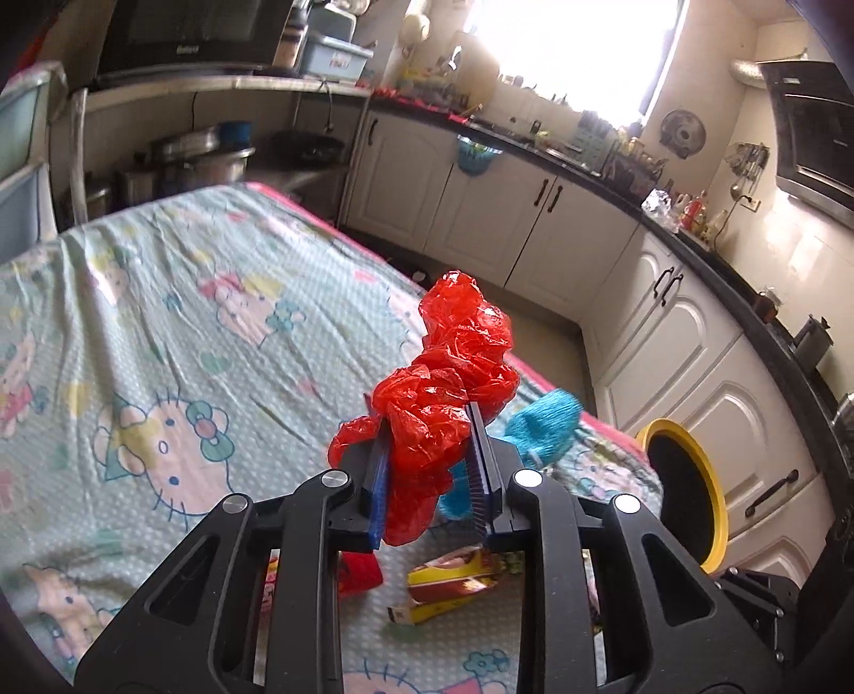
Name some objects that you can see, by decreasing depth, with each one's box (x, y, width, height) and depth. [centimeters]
- blue plastic basket: [457, 136, 46, 41]; 110.9 cm
- metal pot: [177, 147, 78, 45]; 61.0 cm
- metal pot lid: [187, 147, 69, 18]; 60.6 cm
- metal pot: [151, 126, 69, 37]; 57.9 cm
- blue cloth: [438, 389, 145, 131]; 23.7 cm

